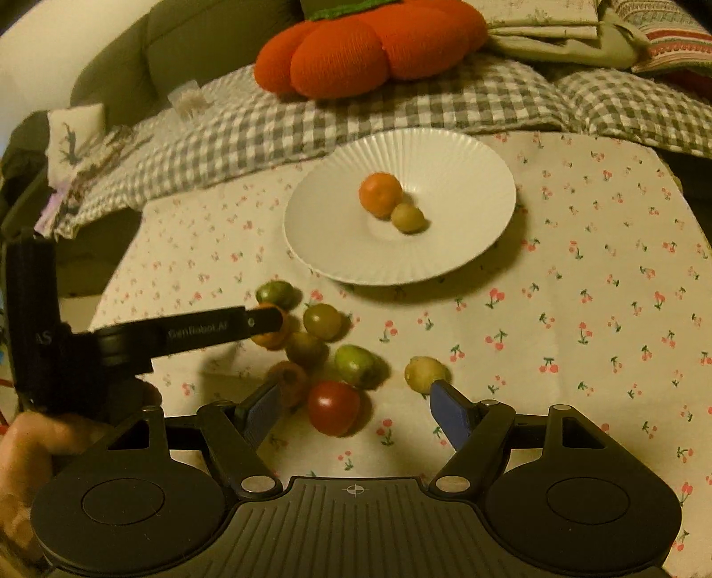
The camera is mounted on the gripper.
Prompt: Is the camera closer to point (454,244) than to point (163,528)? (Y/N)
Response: N

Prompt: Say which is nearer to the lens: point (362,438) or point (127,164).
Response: point (362,438)

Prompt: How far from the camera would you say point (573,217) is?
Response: roughly 0.262 metres

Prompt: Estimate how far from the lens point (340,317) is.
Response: roughly 0.263 metres

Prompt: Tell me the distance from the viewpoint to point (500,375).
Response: roughly 0.212 metres

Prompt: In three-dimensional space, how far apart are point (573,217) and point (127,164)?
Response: roughly 0.847 metres

